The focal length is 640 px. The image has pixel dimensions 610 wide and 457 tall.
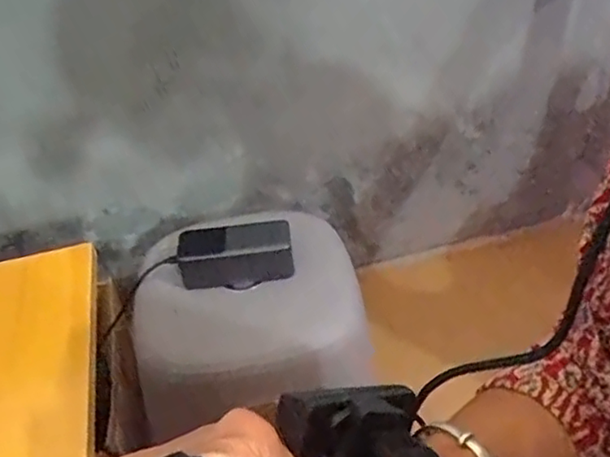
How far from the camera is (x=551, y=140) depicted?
3.626 feet

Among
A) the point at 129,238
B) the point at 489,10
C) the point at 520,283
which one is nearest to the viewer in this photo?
the point at 489,10

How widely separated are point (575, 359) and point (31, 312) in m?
0.343

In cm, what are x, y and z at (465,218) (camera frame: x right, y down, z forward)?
(29.4, -1.9, 116.5)

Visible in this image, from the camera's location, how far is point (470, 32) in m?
0.958

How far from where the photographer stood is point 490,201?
115.0cm

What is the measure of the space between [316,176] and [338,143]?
2.83 inches

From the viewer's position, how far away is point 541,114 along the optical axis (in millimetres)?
1067

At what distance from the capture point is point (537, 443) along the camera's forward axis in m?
0.325

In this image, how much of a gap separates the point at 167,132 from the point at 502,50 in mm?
524

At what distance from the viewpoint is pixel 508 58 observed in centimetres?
99.3

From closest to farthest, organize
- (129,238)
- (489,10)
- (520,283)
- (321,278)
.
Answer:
(321,278) → (489,10) → (129,238) → (520,283)

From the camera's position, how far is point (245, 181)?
1062mm

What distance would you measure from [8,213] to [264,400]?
54.5 cm

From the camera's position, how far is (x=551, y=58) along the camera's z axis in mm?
1017

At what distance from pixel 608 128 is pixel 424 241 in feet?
1.224

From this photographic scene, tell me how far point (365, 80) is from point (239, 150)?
227mm

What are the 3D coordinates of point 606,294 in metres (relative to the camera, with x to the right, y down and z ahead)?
(0.158, 0.035, 0.334)

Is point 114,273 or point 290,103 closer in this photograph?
point 290,103

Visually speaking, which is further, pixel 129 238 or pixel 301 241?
pixel 129 238

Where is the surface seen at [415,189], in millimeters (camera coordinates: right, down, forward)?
(191, -68, 1105)

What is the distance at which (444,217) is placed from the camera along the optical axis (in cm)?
115.3

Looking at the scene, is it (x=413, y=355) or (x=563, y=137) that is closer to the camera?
(x=563, y=137)
